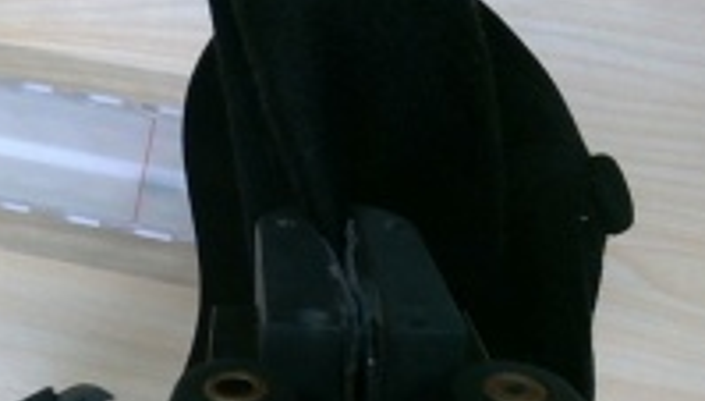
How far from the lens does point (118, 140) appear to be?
1.462ft

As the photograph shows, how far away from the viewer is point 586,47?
451mm

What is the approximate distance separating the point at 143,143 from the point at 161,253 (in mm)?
66

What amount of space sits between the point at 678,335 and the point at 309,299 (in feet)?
1.349

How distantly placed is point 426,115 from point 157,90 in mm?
345

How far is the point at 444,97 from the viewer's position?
0.134 meters

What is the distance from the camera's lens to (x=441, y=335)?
7.9 cm

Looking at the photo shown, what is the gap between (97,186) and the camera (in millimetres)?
445

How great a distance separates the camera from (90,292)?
1.464 feet

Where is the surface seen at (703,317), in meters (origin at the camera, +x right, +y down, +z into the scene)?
(0.191, 0.065, 0.447)

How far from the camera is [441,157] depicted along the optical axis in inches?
5.31

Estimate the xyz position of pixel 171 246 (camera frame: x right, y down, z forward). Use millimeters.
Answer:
(-107, 27, 446)

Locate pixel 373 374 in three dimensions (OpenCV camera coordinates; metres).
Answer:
(0.002, 0.018, 0.081)

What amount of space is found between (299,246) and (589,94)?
382 mm

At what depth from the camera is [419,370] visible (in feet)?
0.261

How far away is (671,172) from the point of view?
1.475ft

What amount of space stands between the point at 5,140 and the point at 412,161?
0.383 metres
